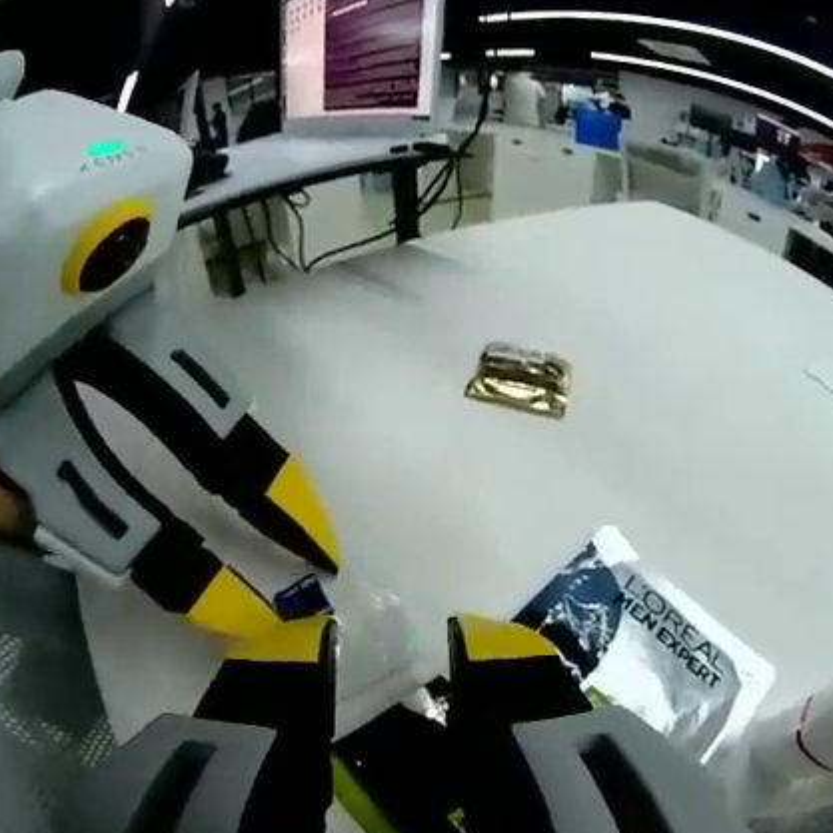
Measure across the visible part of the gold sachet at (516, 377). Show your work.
Real span ≈ 6.5 cm
Edge pixels: (475, 368), (571, 390)
Span in pixels = √((571 - 475)² + (390 - 368)²) = 98 px
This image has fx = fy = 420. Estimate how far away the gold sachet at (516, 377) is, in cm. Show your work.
Distance from the camera = focal length · real span / span in pixels = 420 · 6.5 / 98 = 27.9 cm
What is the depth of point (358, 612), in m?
0.163
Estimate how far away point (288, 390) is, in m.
0.274
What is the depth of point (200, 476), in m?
0.149
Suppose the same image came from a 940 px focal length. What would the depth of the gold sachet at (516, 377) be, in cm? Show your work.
Distance from the camera = focal length · real span / span in pixels = 940 · 6.5 / 98 = 62.3 cm
